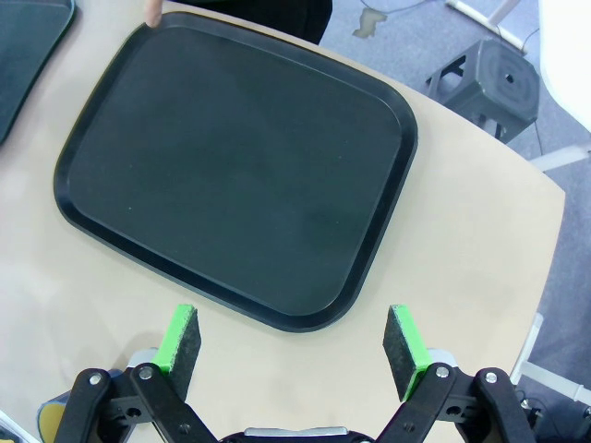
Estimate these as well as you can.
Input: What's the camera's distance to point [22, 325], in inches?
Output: 11.7 in
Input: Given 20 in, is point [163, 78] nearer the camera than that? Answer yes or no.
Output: Yes
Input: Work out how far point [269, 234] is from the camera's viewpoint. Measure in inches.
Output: 12.4 in
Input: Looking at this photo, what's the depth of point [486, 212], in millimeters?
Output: 332 mm
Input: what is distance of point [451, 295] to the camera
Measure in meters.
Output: 0.324 m
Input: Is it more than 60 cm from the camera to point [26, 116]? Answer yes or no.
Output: No
